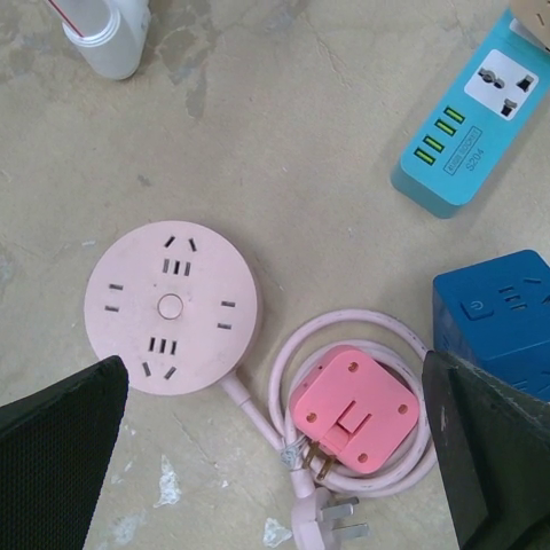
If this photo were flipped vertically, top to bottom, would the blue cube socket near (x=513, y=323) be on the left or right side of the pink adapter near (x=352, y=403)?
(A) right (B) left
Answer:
A
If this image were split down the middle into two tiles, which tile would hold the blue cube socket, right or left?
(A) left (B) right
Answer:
B
